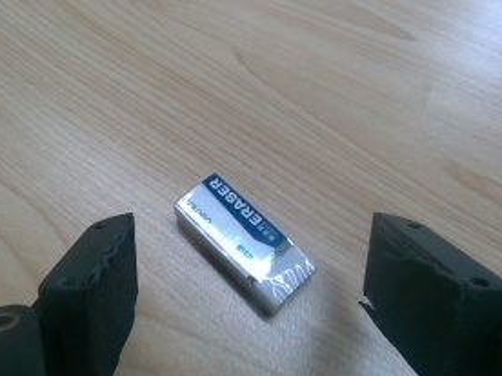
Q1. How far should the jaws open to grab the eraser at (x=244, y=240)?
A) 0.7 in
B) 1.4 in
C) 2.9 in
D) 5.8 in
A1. A)

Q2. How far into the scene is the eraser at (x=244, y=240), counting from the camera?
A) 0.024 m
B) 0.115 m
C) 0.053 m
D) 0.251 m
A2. B)

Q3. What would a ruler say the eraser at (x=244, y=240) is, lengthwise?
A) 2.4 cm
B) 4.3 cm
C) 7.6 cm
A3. B)

